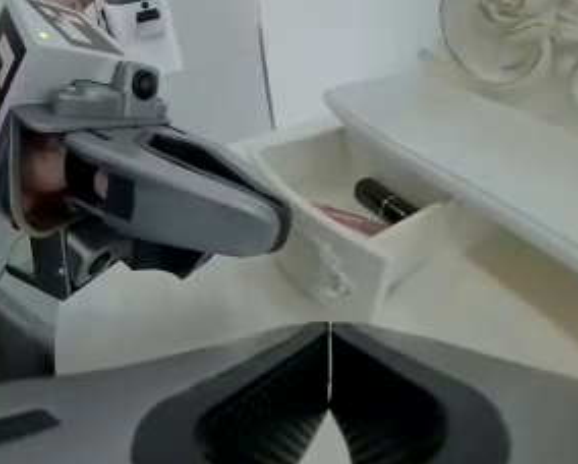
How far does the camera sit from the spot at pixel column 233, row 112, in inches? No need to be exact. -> 37 in
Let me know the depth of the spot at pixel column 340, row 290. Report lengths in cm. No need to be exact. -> 19 cm
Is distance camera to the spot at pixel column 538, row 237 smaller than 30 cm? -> yes
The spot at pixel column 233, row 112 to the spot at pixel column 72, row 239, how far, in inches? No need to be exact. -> 34 in
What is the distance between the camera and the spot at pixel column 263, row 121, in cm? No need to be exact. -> 100 cm
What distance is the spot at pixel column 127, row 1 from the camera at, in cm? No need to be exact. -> 155 cm
